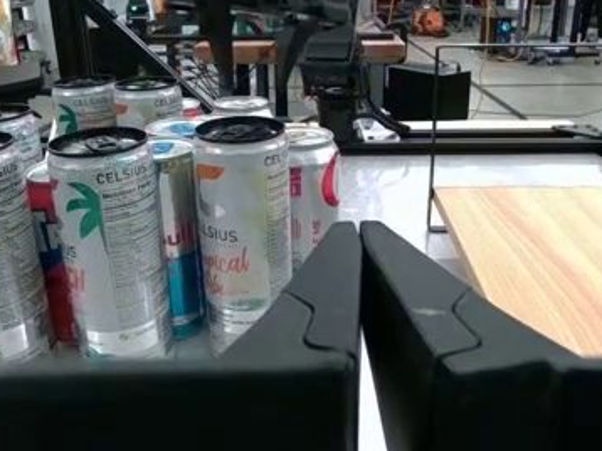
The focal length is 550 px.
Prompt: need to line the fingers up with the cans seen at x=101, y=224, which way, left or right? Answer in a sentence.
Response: Relative to the end effector, the cans seen at x=101, y=224 falls on the left.

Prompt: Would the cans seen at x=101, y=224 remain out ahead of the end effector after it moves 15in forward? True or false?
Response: false

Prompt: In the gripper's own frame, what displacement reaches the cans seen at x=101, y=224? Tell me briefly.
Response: You'd move 4.7in to the left, 3.1in down and 6.6in forward.

